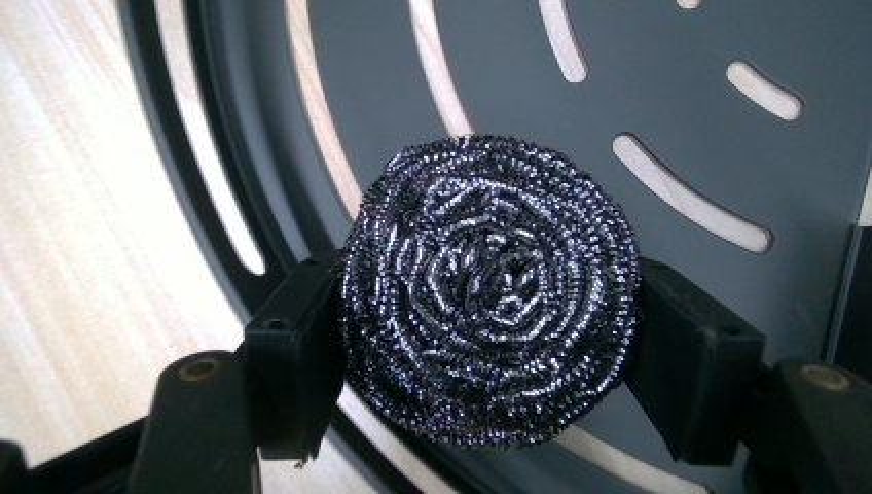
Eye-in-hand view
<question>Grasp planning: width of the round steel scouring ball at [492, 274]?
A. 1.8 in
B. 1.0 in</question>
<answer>A</answer>
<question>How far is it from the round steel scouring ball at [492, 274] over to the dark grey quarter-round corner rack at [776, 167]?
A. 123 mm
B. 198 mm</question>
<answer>A</answer>
